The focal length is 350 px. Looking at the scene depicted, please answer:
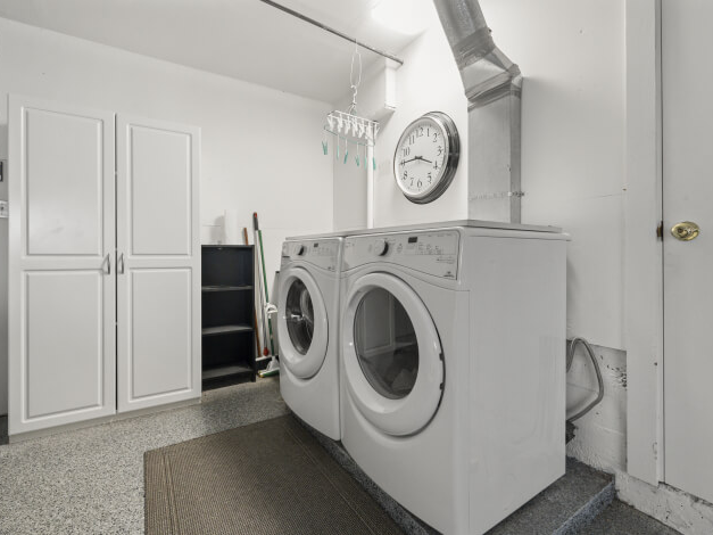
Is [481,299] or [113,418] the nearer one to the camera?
[481,299]

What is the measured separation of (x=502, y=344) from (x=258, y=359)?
7.22ft

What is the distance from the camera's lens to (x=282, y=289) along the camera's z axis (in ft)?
6.62

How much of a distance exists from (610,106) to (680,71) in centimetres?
22

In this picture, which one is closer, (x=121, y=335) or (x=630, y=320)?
(x=630, y=320)

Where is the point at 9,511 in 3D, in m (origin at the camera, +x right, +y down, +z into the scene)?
(-1.32, 0.93, 1.33)

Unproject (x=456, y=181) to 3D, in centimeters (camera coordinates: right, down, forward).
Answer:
(62, -53, 216)

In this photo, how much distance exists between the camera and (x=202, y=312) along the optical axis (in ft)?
9.07

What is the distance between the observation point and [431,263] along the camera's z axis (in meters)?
1.09

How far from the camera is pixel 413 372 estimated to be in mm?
1241

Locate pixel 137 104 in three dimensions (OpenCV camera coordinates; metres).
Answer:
(-1.64, -1.22, 2.59)

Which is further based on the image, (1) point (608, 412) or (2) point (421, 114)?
(2) point (421, 114)

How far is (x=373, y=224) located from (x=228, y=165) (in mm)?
1337

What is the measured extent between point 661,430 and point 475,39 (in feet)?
5.87

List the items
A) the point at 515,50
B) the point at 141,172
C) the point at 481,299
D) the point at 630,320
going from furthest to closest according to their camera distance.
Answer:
the point at 141,172, the point at 515,50, the point at 630,320, the point at 481,299

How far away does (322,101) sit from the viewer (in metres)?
3.41

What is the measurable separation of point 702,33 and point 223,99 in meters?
2.96

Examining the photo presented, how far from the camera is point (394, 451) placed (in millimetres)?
1194

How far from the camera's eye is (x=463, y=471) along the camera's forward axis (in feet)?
3.29

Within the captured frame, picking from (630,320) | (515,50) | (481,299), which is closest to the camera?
(481,299)

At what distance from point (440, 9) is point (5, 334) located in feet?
10.3

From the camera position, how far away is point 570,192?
5.08 ft

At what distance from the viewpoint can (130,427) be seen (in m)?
2.01
